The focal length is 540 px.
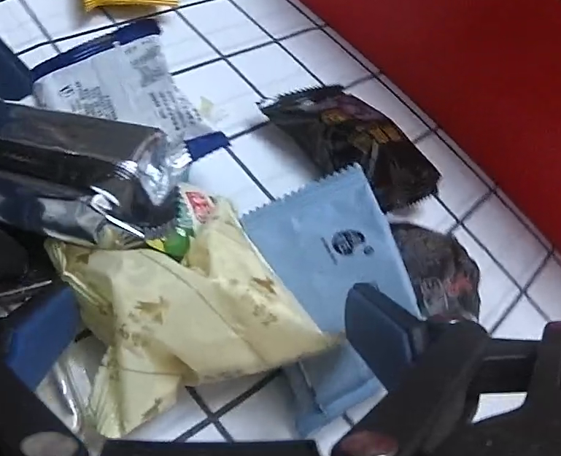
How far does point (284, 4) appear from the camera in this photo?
1.051 ft

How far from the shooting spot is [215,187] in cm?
22.5

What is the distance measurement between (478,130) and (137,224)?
7.86 inches

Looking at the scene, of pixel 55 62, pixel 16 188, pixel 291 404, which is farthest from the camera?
pixel 55 62

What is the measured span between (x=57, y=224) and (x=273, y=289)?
66 millimetres

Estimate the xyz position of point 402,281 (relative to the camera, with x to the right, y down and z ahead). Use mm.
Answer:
(41, 18, 178)

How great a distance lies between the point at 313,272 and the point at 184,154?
0.060 metres

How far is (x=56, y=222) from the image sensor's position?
5.91 inches

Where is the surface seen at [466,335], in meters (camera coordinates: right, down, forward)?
(0.033, 0.020, 0.092)

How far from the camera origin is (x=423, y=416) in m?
0.068

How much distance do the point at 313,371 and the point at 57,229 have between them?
0.296 feet

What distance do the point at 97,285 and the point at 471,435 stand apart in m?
0.111

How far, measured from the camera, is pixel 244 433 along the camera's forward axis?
172 mm

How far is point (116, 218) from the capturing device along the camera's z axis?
149 mm

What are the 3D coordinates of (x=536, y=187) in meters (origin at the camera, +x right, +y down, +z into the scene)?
(0.135, -0.017, 0.262)

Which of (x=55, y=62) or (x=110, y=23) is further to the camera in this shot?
(x=110, y=23)

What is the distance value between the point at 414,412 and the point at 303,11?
29.9 centimetres

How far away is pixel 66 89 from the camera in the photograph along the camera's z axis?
21.1 cm

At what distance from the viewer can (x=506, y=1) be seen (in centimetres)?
22.3

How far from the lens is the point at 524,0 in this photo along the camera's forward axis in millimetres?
216

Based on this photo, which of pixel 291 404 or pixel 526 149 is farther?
pixel 526 149

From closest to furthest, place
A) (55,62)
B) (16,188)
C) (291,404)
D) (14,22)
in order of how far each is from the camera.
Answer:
(16,188) < (291,404) < (55,62) < (14,22)

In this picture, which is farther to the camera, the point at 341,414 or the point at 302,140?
the point at 302,140
